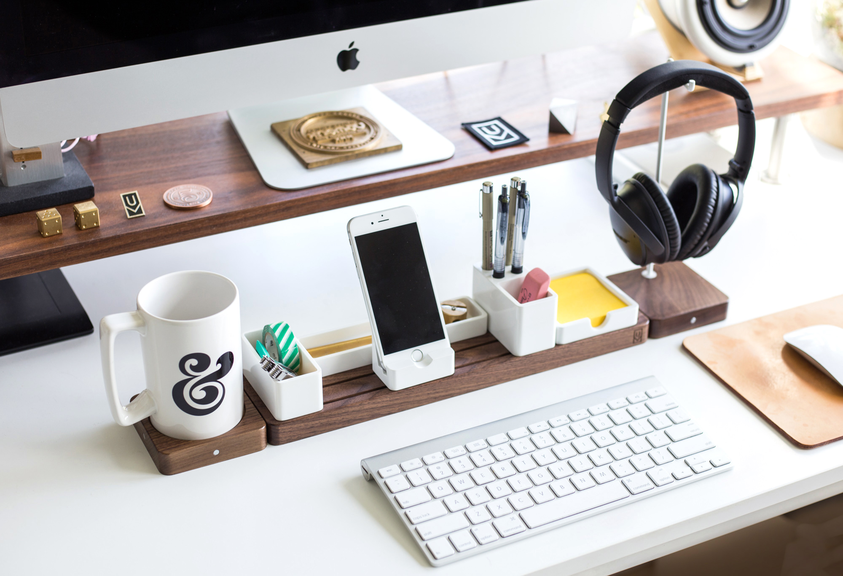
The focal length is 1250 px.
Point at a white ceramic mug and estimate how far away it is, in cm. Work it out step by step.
Location: (182, 355)
Edges: (180, 437), (185, 270)
Apparent span = √((185 − 180)² + (437 − 270)²) = 167 px
Physical span ≈ 12.9 cm
Depth = focal length × physical span ÷ apparent span = 1250 × 12.9 ÷ 167 = 96.6 cm
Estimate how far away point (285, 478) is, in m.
0.970
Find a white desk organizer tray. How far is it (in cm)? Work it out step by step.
Location: (366, 329)
Edges: (305, 346), (487, 318)
Apparent span = √((487 − 305)² + (346 − 318)²) = 184 px
Physical span ≈ 15.8 cm
Depth = focal length × physical span ÷ apparent span = 1250 × 15.8 ÷ 184 = 107.3 cm
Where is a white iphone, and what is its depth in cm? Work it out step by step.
Location: (400, 298)
Edges: (380, 211), (419, 383)
Apparent span = √((419 − 380)² + (383 − 211)²) = 176 px
Physical span ≈ 14.5 cm
Depth = focal length × physical span ÷ apparent span = 1250 × 14.5 ÷ 176 = 103.0 cm
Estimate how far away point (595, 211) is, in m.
1.330
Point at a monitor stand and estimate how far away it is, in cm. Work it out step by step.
Location: (339, 99)
Edges: (240, 140), (446, 138)
Apparent span = √((446 − 240)² + (140 − 138)²) = 206 px
Physical span ≈ 19.6 cm
Depth = focal length × physical span ÷ apparent span = 1250 × 19.6 ÷ 206 = 118.9 cm
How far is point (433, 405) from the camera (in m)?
1.043
